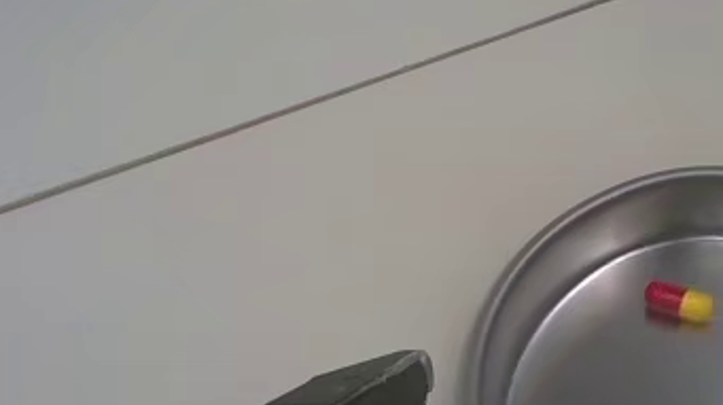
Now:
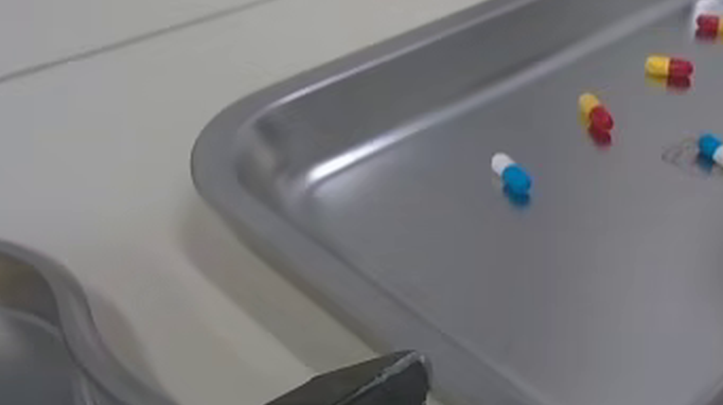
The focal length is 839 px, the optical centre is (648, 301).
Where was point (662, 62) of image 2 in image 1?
out of view
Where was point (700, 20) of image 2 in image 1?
out of view
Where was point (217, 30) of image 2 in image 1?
out of view
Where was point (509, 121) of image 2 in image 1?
out of view
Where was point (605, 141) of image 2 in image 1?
out of view
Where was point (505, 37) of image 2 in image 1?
out of view
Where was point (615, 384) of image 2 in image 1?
out of view
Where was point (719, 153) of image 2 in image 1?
out of view
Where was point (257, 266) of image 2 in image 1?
out of view
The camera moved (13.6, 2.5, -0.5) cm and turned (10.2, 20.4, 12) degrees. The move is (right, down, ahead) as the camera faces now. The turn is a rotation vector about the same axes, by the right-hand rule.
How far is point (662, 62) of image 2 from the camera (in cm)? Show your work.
In image 1: out of view, so can't triangulate
Depth by eye ≈ 35.7 cm
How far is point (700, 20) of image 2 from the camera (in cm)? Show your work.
In image 1: out of view, so can't triangulate
Depth by eye ≈ 39.6 cm
